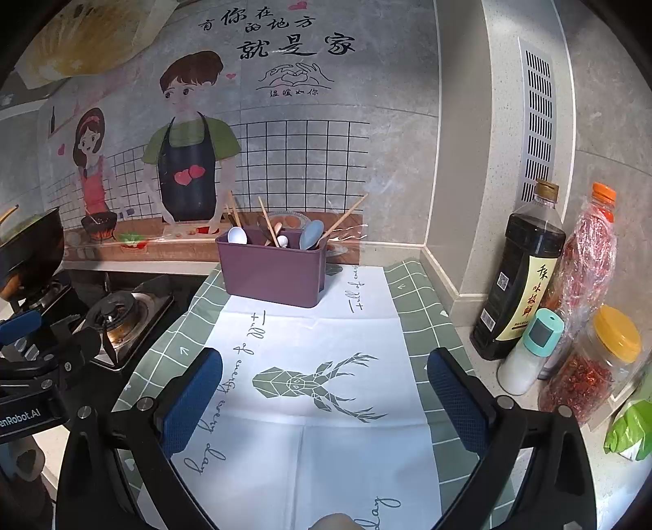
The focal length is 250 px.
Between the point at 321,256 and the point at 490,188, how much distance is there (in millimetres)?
278

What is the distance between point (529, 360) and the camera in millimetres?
224

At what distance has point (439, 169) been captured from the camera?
17.11 inches

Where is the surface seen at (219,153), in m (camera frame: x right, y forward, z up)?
(-0.221, 0.449, 0.260)

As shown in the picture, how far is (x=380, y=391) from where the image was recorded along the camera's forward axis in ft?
0.910

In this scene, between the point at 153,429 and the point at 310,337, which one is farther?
the point at 310,337

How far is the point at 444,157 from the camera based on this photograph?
0.405m

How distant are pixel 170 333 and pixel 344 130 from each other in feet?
1.532

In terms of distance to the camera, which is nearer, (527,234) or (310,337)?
(527,234)

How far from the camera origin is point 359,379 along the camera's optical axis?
0.296 metres

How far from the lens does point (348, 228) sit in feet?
1.719

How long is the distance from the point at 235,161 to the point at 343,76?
278mm

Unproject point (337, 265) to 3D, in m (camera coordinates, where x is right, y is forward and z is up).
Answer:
(0.027, 0.553, 0.026)

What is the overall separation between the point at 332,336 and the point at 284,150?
1.183 ft

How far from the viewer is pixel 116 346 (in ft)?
0.965

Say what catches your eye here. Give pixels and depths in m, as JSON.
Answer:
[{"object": "cartoon wall mural", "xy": [188, 171], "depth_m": 0.467}, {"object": "dark sauce bottle", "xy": [520, 277], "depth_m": 0.242}, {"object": "green-checked cloth", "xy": [322, 326], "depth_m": 0.381}, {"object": "small white shaker", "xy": [530, 355], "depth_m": 0.222}, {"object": "purple caddy", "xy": [274, 272], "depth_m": 0.402}, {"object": "pale blue spoon", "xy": [312, 239], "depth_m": 0.425}]

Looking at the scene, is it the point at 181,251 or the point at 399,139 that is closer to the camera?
the point at 399,139

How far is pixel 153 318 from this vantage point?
0.357 metres
